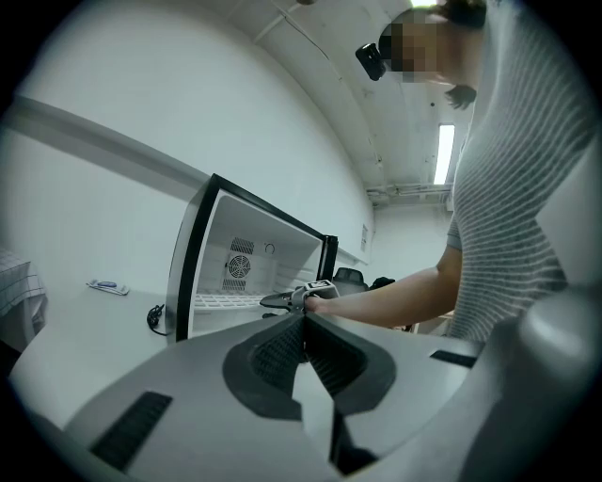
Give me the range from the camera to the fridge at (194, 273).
About 8.1 inches from the camera.
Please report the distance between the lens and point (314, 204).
About 60.9 inches from the camera.
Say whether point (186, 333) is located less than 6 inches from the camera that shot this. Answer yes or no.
no
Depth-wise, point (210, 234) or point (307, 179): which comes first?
Going with point (210, 234).
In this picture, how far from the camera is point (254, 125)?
35.4 inches or so.
